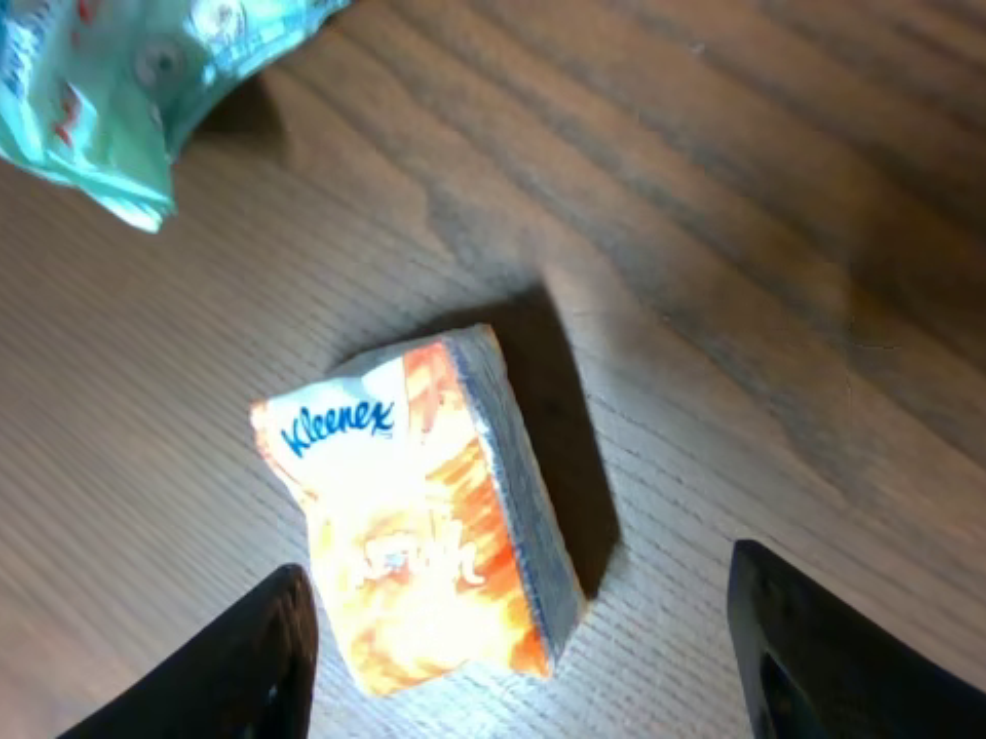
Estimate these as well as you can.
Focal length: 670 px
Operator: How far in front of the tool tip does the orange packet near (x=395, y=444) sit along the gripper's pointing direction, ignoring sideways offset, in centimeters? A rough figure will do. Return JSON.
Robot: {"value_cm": 4}
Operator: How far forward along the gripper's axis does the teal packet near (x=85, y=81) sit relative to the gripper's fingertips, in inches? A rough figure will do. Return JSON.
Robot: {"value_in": 3}
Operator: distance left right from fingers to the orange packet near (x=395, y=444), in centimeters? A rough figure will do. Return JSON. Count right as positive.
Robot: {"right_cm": -2}
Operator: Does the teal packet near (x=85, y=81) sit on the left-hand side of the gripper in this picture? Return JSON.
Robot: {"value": true}
